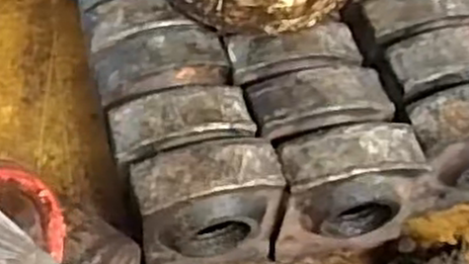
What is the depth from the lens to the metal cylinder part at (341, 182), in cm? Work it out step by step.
Edge pixels: (282, 169), (427, 169)
True size across the line of sight ~ 17.1 cm
Size in pixels = 427 - 282 = 145 px
Focal length ~ 740 px
Distance = focal length * true size / size in pixels = 740 * 17.1 / 145 = 87.3 cm
